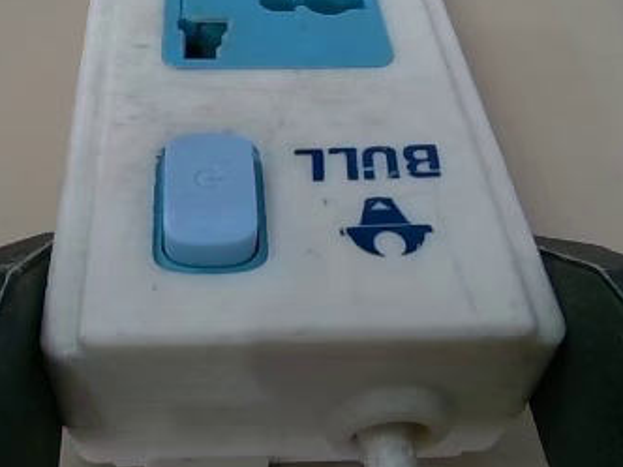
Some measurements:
Estimate, in the real 3D scene, the distance from the surface at (235, 145) to the pale blue switch seen at (205, 203).
Looks like 9 mm.
Guess how far the surface at (248, 329) is from the lens.
About 74 mm from the camera.
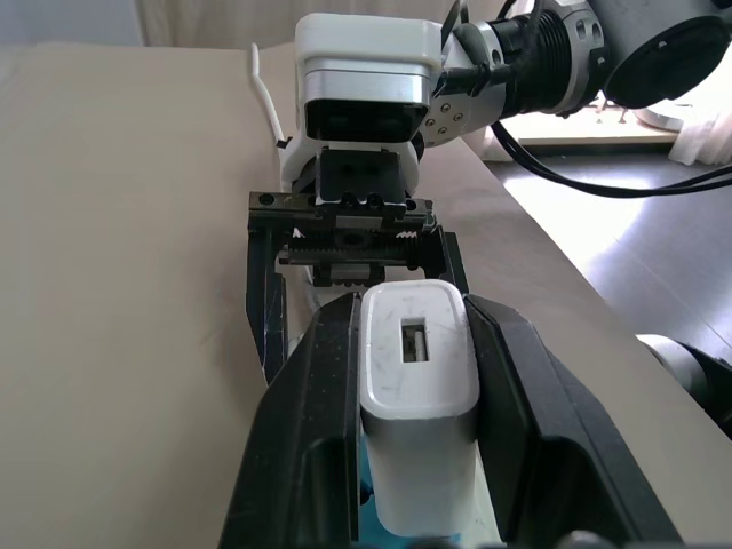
Estimate, in the real 3D scene, the distance from the white charger seen at (416, 400) to the surface at (184, 367).
Looks like 151 mm.
Guess how far the white charger seen at (416, 400) is from the lens.
About 77 mm from the camera.
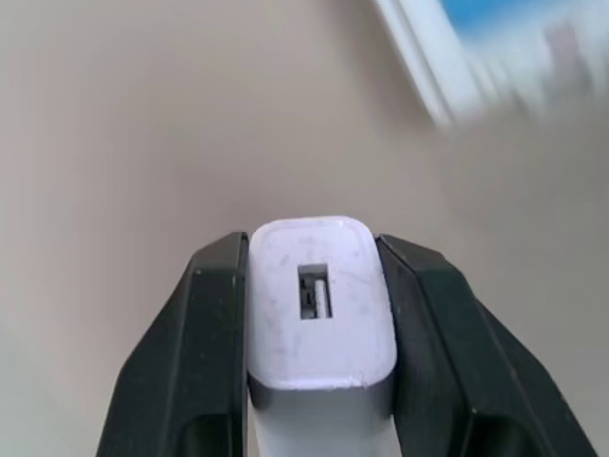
Estimate, in the real 3D scene, the distance from the white charger seen at (320, 352) to the surface at (255, 249).
Looks like 24 mm.
Guess how far the white charger seen at (320, 352) is from the lens.
About 83 mm from the camera.
